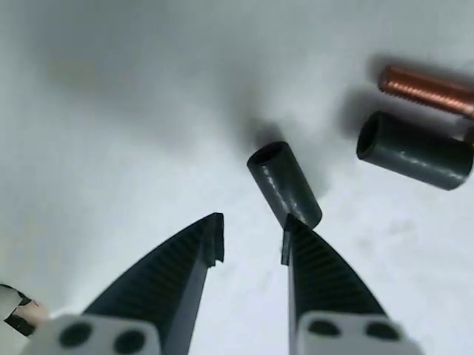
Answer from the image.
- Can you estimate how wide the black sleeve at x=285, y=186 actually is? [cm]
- That'd be about 1.8 cm.
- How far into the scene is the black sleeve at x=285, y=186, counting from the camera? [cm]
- 12.5 cm, roughly.
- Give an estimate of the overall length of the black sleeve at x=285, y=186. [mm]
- I'd guess 33 mm.
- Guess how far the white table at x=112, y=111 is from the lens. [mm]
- Looks like 137 mm.
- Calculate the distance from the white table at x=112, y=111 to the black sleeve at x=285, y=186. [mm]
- 77 mm or so.
